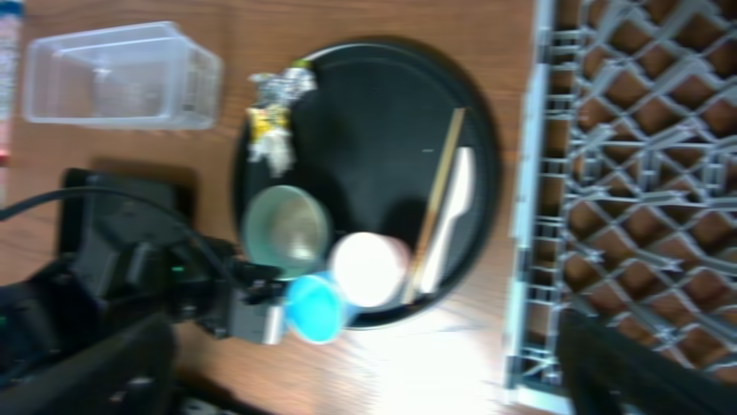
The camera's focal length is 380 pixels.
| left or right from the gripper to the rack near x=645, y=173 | right |
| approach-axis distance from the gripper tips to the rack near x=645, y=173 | 27 centimeters |
